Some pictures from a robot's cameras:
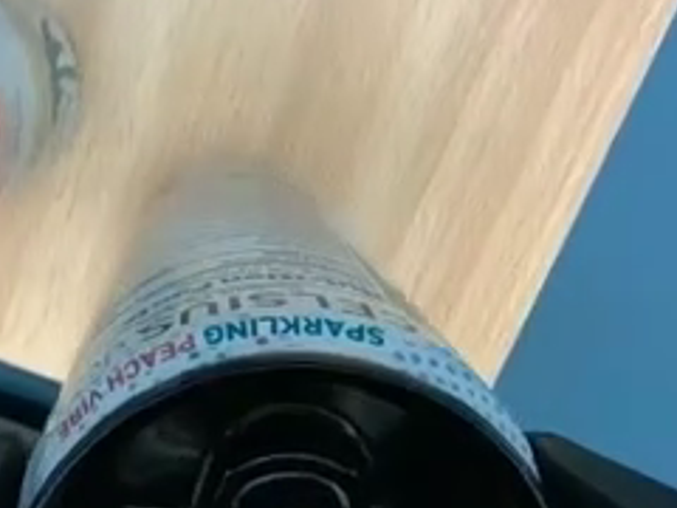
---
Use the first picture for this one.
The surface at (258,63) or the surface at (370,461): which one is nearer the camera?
the surface at (370,461)

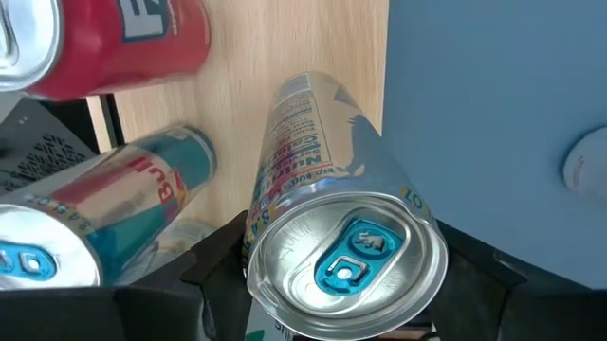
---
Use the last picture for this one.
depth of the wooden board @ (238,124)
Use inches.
I'd say 9 inches.

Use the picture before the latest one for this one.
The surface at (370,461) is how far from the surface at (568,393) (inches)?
roughly 8 inches

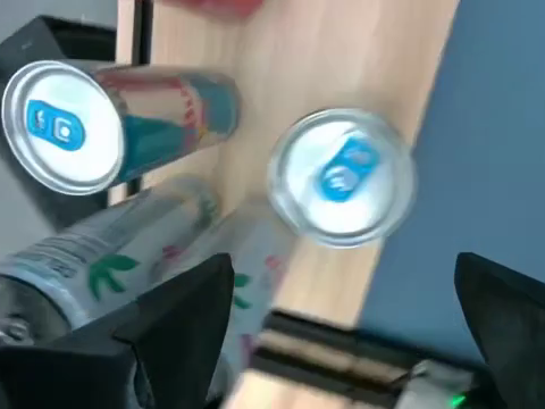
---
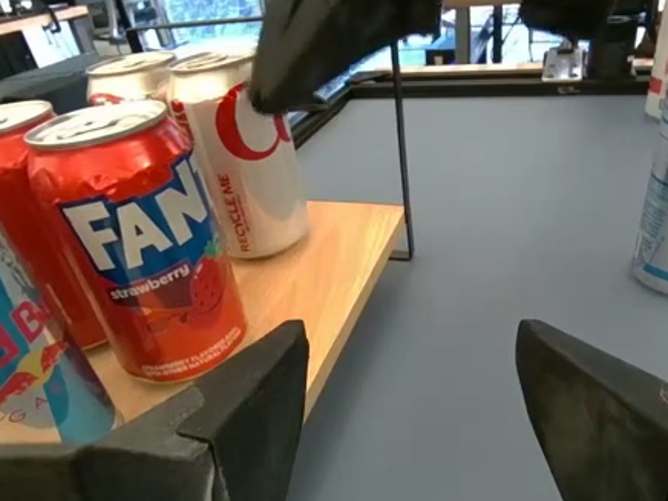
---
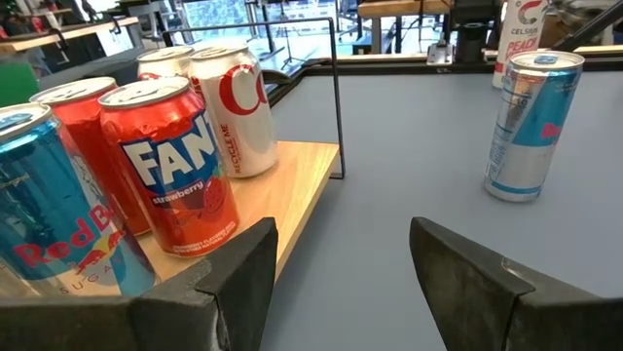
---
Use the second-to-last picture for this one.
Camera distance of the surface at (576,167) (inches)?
Roughly 19 inches from the viewpoint.

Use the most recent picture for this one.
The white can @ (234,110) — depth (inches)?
Looks like 11 inches.

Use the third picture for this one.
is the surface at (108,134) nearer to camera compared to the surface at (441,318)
yes

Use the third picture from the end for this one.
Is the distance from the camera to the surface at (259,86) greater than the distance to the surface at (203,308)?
yes

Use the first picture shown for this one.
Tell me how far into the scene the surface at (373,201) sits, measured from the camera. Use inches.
Roughly 9 inches.

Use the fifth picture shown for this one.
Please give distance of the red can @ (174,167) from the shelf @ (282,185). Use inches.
Looks like 5 inches.

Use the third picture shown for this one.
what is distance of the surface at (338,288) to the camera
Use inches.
I'd estimate 11 inches.

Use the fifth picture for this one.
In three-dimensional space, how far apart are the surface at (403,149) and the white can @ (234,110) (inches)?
Around 10 inches, point to point.

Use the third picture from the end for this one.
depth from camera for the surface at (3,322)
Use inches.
The surface at (3,322) sits about 6 inches away.

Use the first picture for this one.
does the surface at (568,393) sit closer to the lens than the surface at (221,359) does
no

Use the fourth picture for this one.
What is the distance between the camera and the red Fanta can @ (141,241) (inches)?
8 inches from the camera.

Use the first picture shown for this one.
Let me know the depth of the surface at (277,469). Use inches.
Roughly 3 inches.

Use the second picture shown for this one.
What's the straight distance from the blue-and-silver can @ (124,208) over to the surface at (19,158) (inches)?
27 inches or so.

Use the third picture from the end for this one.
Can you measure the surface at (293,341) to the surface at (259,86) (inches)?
Roughly 8 inches in a straight line.

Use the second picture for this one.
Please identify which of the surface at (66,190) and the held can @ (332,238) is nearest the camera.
That would be the held can @ (332,238).

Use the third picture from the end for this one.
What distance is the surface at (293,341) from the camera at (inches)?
Roughly 13 inches.

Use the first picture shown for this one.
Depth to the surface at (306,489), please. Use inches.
About 3 inches from the camera.

